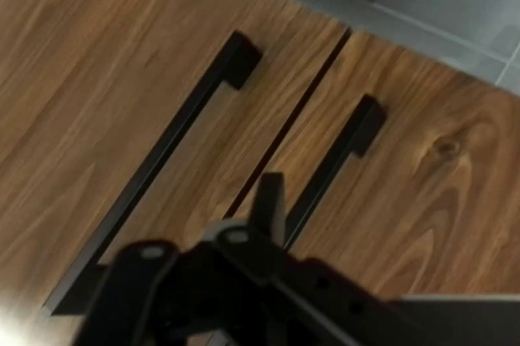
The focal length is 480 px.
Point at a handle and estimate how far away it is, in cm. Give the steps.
Position in the image: (240, 56)
Edges: (58, 314), (249, 41)
Apparent size = sqrt((249 - 58)**2 + (314 - 41)**2) = 333 px
True size ~ 21.4 cm
Distance = focal length * true size / apparent size = 480 * 21.4 / 333 = 30.8 cm
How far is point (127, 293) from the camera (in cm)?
9.4
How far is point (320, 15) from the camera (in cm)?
35.1
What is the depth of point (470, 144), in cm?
29.4
